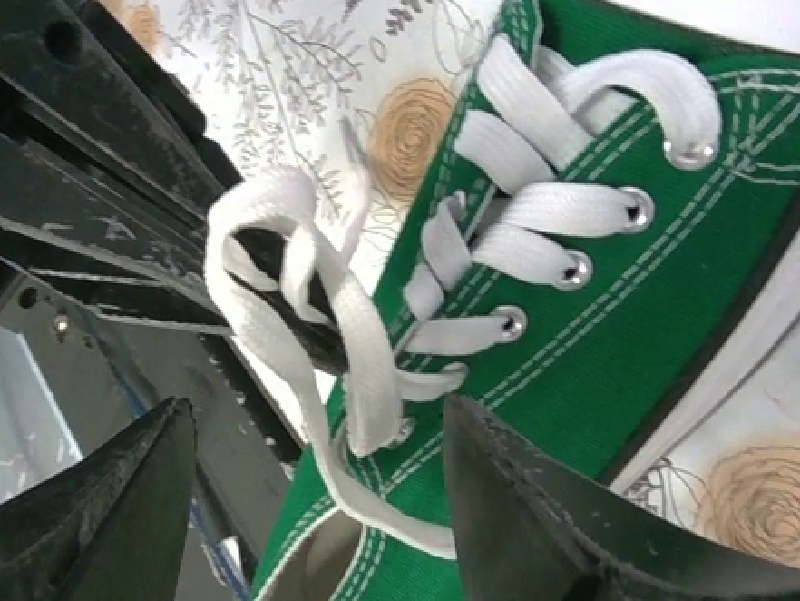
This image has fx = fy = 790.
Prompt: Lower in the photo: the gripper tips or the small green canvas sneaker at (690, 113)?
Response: the gripper tips

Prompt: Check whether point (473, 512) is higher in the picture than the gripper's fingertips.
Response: no

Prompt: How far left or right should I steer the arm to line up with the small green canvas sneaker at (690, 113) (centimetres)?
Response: 6.9 cm right

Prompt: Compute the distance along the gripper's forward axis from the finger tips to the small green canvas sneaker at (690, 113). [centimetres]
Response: around 4.0 cm

